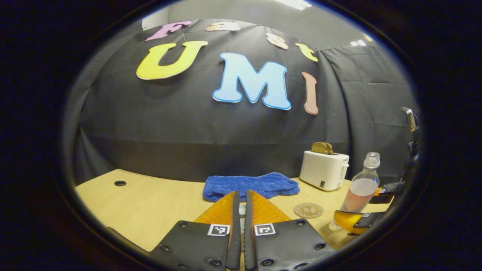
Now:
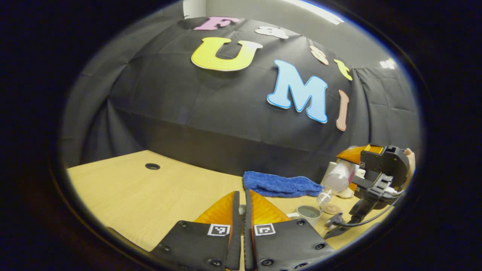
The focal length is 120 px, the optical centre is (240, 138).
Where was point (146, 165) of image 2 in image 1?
[115, 183]
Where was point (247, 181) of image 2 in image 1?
[206, 188]
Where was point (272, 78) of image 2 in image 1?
[219, 73]
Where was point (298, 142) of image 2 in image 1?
[260, 136]
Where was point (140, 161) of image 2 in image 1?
[110, 180]
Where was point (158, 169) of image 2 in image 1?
[125, 185]
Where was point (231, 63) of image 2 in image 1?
[173, 67]
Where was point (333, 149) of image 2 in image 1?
[307, 136]
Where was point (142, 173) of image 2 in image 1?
[112, 191]
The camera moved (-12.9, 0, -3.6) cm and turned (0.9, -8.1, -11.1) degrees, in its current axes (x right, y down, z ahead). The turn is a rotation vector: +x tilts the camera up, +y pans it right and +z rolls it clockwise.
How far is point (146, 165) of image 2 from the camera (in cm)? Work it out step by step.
In image 1: (115, 183)
Lens distortion: too large to triangulate
Estimated depth ≈ 31.1 cm
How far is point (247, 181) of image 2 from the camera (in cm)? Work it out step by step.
In image 1: (206, 188)
Lens distortion: too large to triangulate
Estimated depth ≈ 42.3 cm
